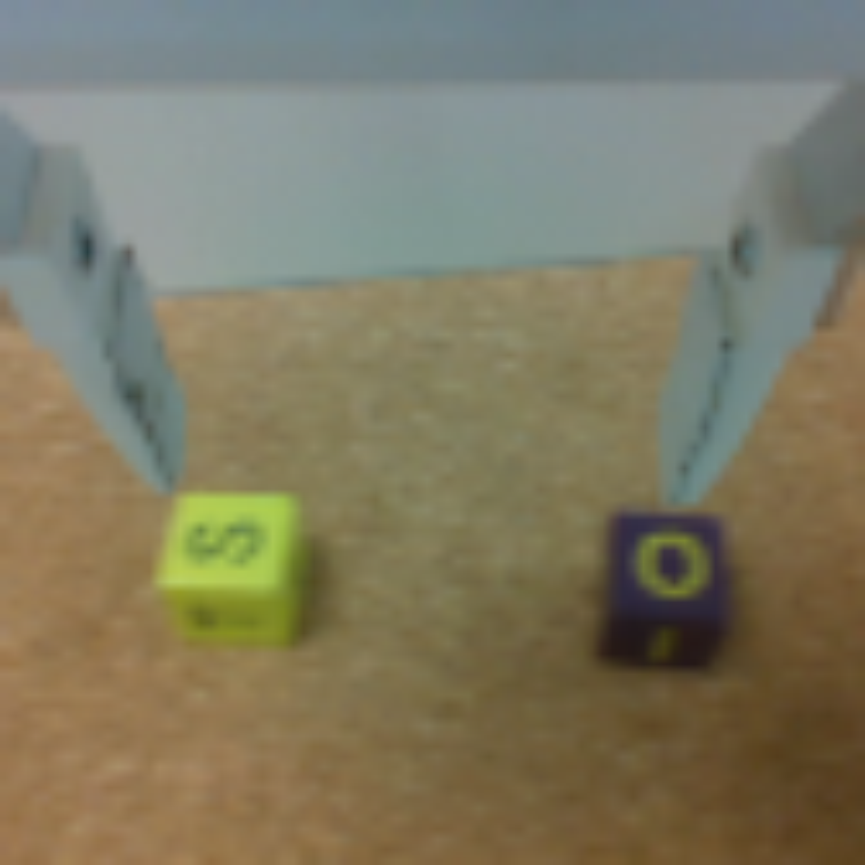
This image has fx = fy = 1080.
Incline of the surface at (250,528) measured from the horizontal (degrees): 4
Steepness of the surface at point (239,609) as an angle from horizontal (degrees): 88
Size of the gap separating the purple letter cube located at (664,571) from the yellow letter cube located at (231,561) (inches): 3.6
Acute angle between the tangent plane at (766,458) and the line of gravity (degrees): 90
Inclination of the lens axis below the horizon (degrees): 53
